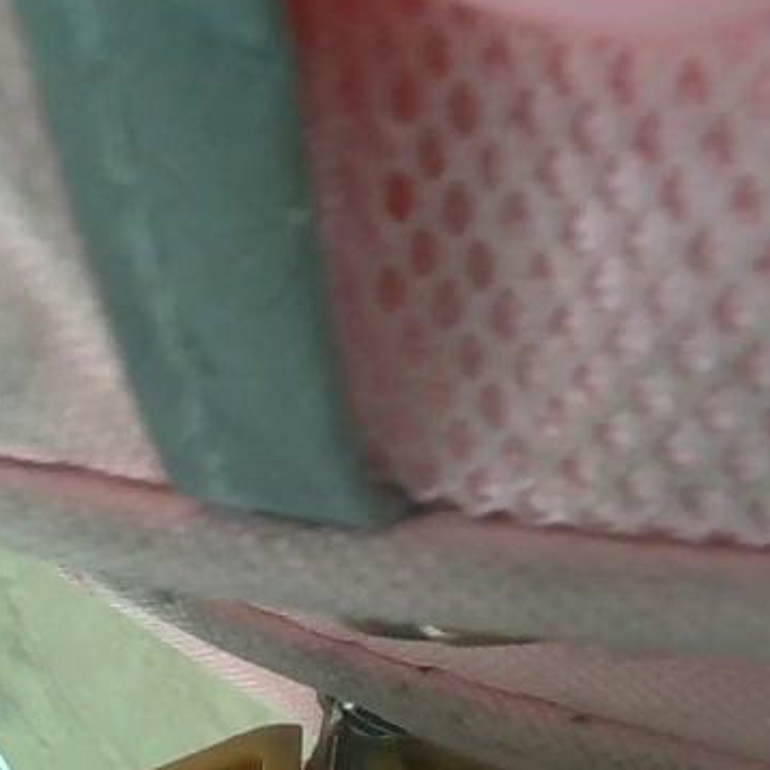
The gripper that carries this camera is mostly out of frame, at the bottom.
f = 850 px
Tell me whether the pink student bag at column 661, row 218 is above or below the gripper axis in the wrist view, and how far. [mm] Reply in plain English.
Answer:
Shift 63 mm up to line up.
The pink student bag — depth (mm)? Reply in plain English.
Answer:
It's 47 mm away.
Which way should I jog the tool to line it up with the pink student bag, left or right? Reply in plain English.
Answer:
Easy: right.
